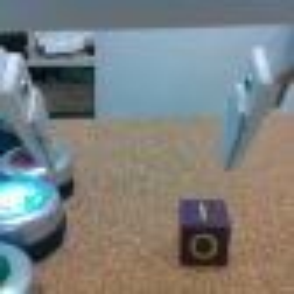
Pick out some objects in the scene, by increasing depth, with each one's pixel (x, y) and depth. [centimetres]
- dark purple cube: [204, 239]; 26.1 cm
- silver round push button: [33, 218]; 26.3 cm
- white paper stack: [50, 43]; 148.8 cm
- brown cardboard box: [57, 96]; 151.8 cm

